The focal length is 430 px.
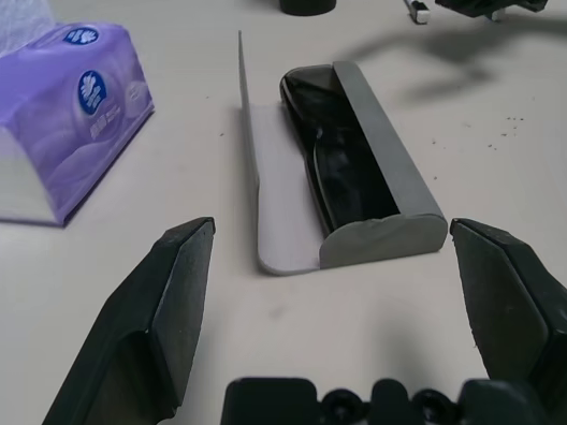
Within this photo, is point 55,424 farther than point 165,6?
No

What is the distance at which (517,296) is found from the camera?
85mm

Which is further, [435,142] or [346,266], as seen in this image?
[435,142]

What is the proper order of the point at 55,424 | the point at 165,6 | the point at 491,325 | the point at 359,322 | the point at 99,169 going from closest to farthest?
the point at 55,424 → the point at 491,325 → the point at 359,322 → the point at 99,169 → the point at 165,6

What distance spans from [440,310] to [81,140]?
0.203m

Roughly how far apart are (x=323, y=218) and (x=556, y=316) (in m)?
0.123

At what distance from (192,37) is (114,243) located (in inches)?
10.94

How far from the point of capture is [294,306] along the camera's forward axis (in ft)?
0.594

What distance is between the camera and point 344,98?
10.04 inches

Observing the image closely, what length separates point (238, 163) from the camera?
25.9 centimetres

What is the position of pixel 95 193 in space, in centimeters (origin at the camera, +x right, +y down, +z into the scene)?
(-10.9, -1.1, 24.9)

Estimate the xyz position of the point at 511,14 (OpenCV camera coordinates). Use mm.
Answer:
(223, -194, 398)

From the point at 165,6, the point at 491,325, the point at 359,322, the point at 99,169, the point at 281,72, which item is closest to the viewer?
the point at 491,325

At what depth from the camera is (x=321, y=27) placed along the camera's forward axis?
0.413 meters

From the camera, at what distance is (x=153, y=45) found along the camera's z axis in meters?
0.413

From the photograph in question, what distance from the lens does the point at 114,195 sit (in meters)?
0.247

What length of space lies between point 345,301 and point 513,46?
0.296 m

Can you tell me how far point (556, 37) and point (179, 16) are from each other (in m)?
0.379

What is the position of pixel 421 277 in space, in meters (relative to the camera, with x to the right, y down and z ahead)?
(0.061, 0.029, 0.185)

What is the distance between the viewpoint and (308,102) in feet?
0.831

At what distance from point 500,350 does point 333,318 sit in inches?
3.51

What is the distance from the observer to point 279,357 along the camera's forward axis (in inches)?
6.46
